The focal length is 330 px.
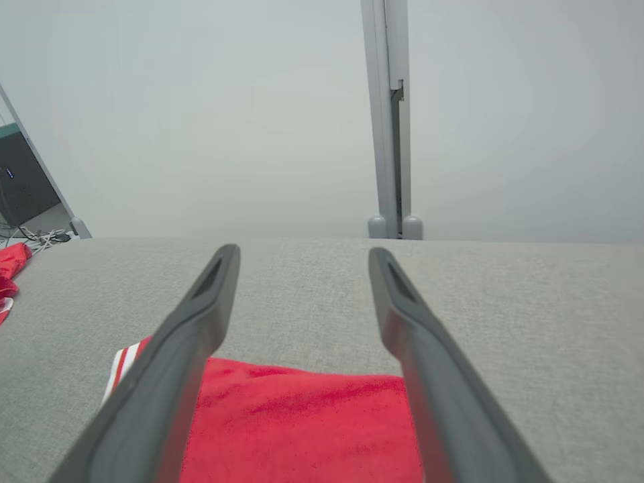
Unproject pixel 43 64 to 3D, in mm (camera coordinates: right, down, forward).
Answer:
(-682, -435, 745)

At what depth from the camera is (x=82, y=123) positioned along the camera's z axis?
0.806m

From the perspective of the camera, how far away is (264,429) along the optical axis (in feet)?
0.610

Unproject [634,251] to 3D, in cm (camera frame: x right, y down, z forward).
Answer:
(30.9, 1.0, 32.5)

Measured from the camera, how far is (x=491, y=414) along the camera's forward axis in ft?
0.198

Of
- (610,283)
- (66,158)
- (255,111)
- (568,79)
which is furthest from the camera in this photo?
(66,158)

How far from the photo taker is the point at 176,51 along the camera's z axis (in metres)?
0.632

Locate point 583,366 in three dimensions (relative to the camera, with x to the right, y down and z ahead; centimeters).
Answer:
(17.5, 8.4, 22.1)

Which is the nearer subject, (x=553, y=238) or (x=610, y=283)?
(x=610, y=283)

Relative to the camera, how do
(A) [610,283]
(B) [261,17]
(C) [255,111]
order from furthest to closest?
(C) [255,111] → (B) [261,17] → (A) [610,283]

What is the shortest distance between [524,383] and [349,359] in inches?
4.58

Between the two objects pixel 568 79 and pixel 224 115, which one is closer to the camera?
pixel 568 79

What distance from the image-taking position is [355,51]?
0.543 metres

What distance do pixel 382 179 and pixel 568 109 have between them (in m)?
0.306

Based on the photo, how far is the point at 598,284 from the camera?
288 millimetres

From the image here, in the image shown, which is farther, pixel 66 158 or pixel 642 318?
pixel 66 158

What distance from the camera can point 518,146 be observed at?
54.5 cm

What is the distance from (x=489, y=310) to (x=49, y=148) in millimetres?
1157

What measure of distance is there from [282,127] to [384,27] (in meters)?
0.249

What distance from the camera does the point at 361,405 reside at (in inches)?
7.45

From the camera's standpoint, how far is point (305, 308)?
309 millimetres

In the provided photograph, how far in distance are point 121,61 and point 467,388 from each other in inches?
34.60

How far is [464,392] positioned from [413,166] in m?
0.595
